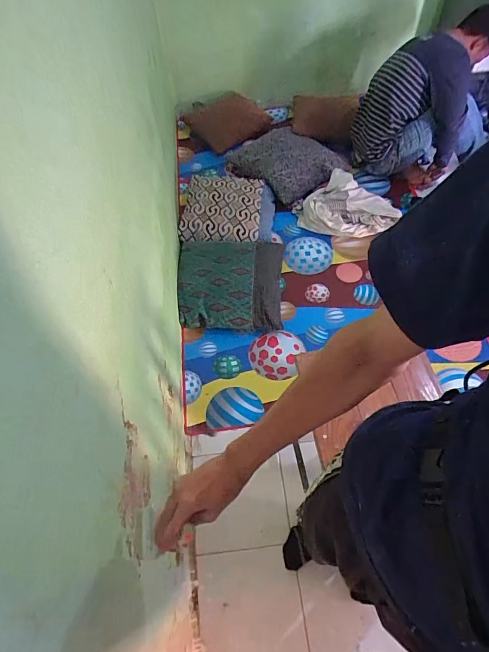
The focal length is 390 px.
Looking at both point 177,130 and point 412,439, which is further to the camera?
point 177,130

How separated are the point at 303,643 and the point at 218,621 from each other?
24.2 cm

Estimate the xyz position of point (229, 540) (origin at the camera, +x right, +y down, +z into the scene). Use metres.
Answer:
(-0.045, 0.647, 1.186)

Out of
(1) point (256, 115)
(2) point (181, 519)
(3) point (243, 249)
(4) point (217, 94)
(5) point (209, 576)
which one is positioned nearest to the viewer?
(2) point (181, 519)

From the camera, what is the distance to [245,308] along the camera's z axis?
5.036 ft

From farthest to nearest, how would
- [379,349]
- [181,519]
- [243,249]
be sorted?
1. [243,249]
2. [181,519]
3. [379,349]

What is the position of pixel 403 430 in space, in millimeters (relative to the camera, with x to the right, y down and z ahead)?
(172, 113, 426)

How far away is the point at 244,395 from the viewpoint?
1434 millimetres

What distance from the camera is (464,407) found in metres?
0.376

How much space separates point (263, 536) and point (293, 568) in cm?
12.0

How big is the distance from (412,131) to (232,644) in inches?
80.63

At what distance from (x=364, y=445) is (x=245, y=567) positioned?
0.910 metres

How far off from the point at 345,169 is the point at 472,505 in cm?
192.3

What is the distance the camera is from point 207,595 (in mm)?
1130

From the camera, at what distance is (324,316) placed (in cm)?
159.6

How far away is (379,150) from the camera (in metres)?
1.786

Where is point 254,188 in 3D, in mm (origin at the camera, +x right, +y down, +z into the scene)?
(47, -658, 1876)

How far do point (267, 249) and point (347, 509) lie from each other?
1.366 m

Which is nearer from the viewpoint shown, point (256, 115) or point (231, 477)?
point (231, 477)

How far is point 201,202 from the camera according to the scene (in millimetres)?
1825

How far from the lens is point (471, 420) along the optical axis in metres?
0.359

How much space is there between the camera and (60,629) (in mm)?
438

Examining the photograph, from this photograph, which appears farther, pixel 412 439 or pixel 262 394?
pixel 262 394
